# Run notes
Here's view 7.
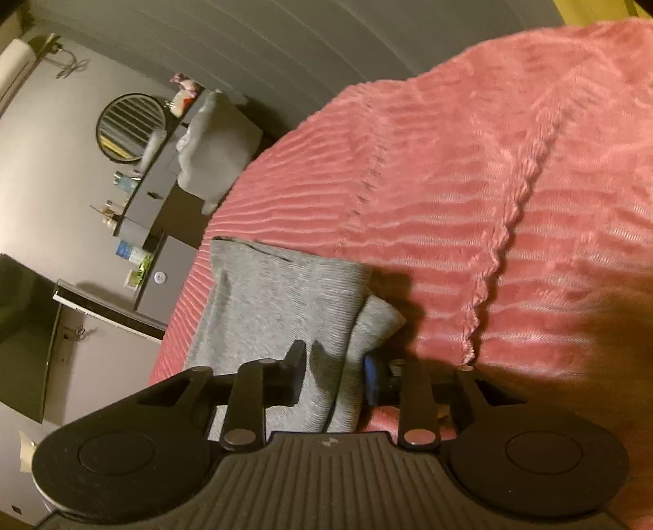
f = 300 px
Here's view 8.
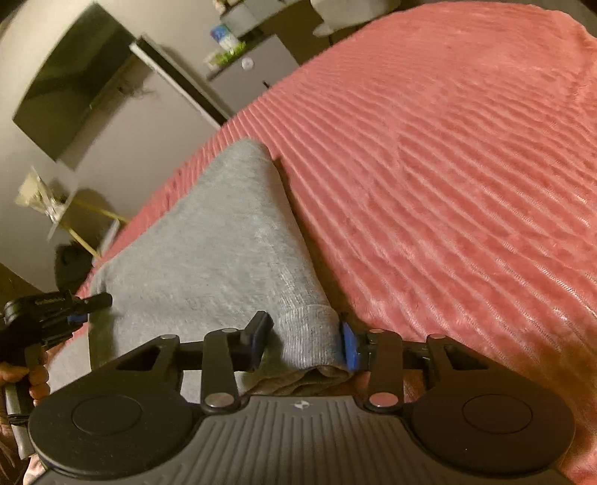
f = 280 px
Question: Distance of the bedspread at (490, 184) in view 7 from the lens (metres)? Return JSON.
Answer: {"answer_m": 0.147}

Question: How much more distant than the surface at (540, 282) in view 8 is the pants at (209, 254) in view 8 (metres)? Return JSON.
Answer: {"answer_m": 0.083}

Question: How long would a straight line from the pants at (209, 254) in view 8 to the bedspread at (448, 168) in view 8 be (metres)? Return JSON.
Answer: {"answer_m": 0.193}

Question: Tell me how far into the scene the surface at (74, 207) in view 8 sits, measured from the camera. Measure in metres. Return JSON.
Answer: {"answer_m": 1.597}

